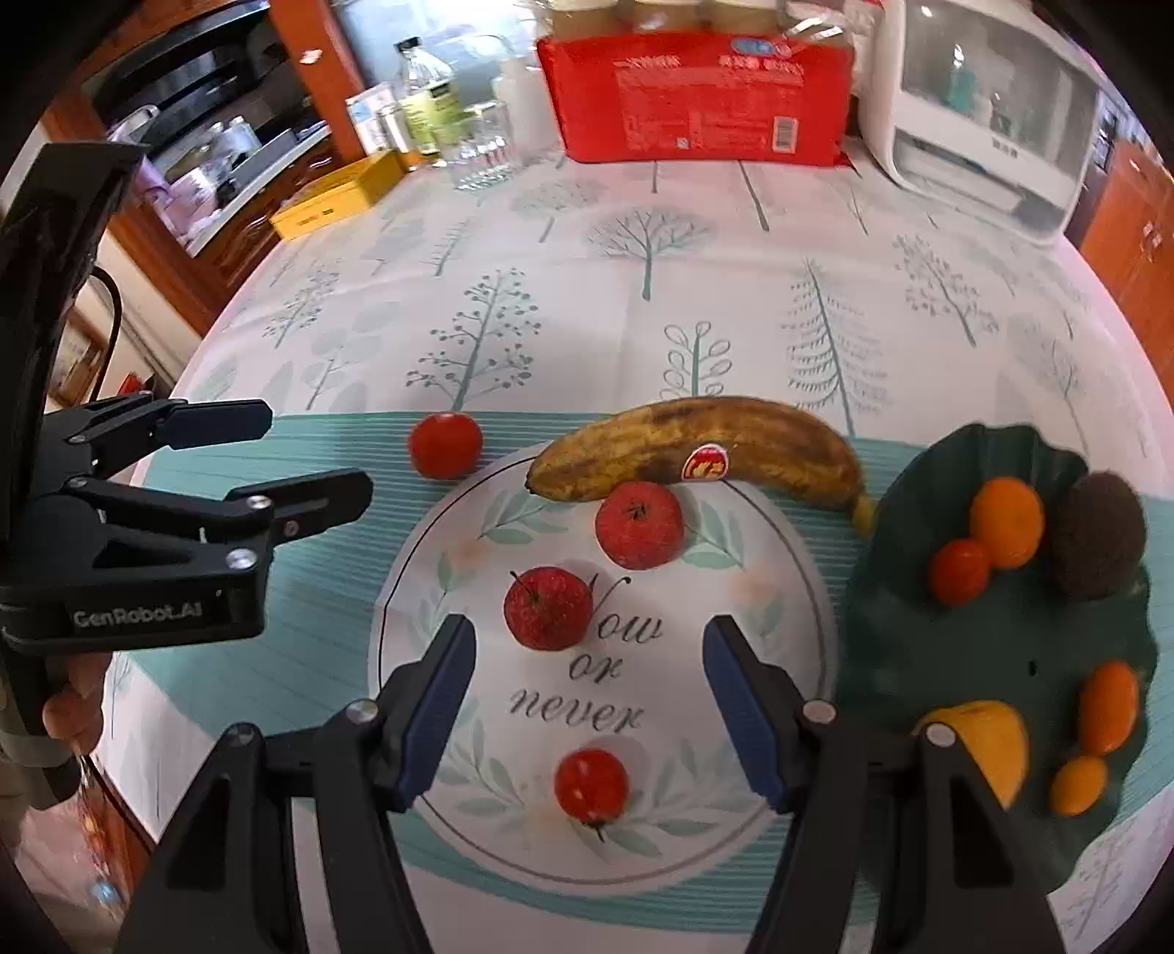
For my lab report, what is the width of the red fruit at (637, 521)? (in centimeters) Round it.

3 cm

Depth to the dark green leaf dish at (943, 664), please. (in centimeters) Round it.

13 cm

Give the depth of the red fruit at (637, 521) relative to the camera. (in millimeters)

165 mm

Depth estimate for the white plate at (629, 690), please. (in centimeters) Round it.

16 cm

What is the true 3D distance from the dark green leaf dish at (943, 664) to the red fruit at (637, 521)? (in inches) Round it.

6 in

